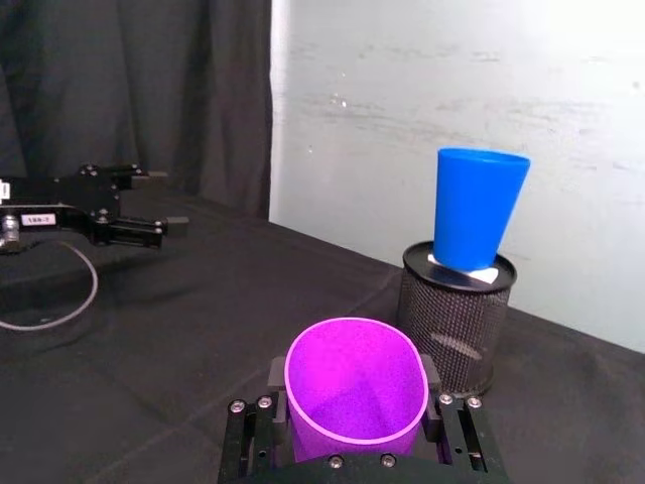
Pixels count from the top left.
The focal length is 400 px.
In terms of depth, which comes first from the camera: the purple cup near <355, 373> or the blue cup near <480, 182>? purple cup
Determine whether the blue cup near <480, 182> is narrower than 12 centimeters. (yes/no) Yes.
